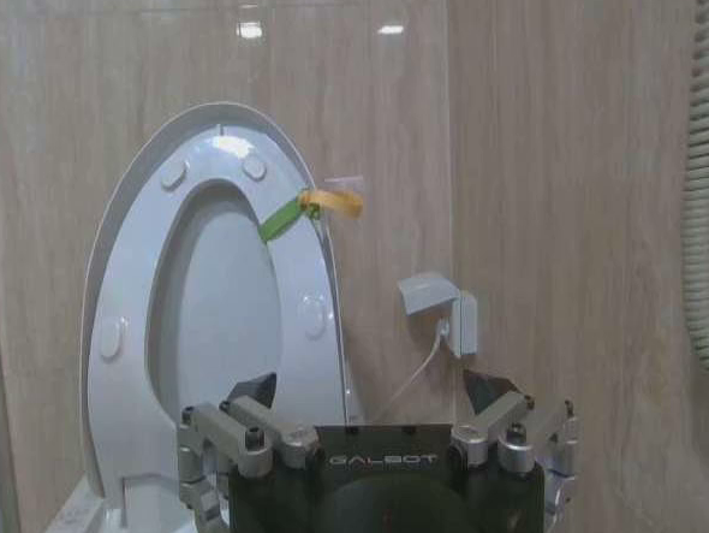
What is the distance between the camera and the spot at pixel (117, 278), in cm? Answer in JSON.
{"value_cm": 57.7}

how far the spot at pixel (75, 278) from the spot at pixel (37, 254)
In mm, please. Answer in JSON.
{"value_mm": 87}

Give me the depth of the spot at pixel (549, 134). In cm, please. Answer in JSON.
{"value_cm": 53.1}

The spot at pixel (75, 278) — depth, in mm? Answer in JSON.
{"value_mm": 873}

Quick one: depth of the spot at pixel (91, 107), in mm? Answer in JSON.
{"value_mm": 848}

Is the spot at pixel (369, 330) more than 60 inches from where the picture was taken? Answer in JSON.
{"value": false}

